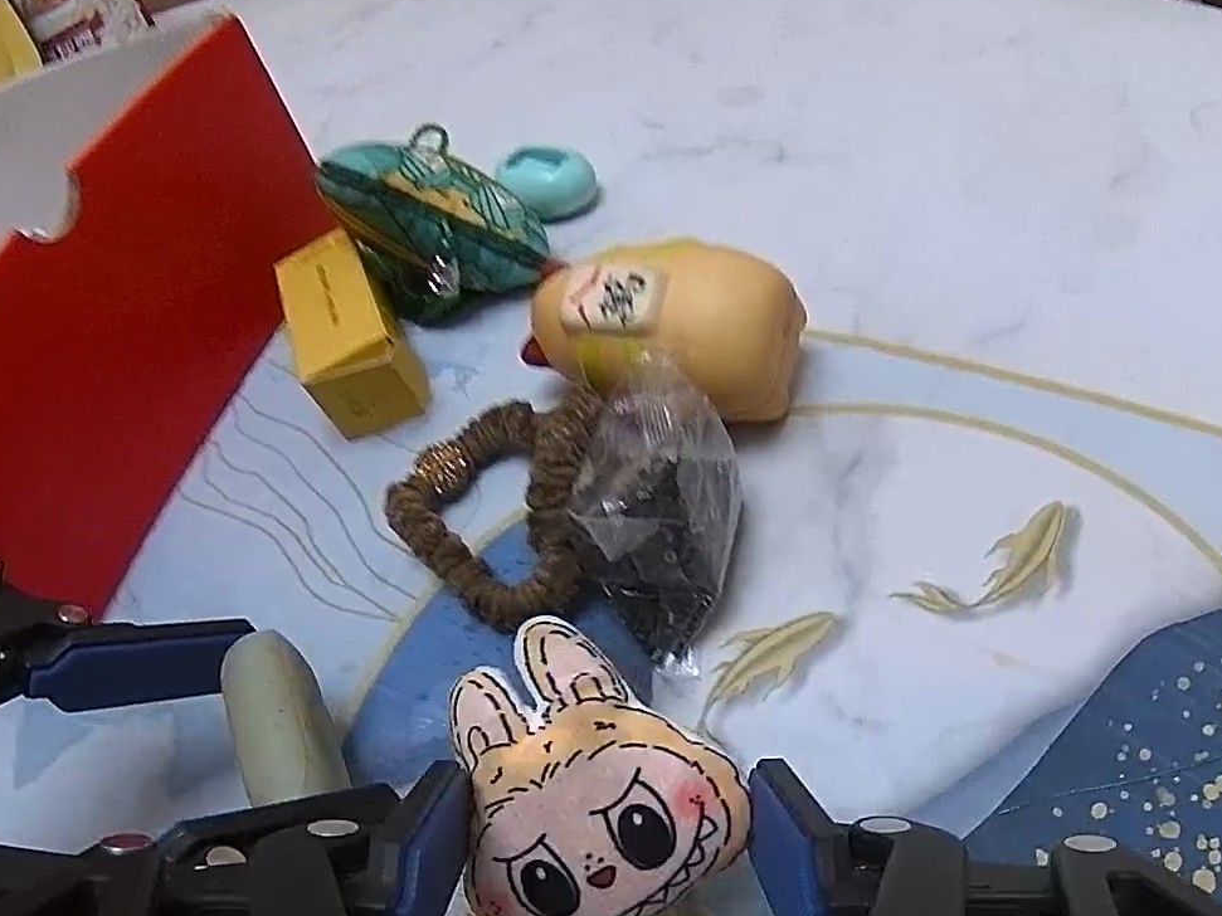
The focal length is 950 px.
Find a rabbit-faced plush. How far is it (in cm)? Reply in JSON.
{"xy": [605, 828], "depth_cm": 13.4}
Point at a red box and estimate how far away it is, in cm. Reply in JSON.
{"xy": [115, 350], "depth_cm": 26.6}
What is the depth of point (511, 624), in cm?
23.4
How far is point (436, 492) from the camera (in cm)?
26.0
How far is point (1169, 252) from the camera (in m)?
0.26
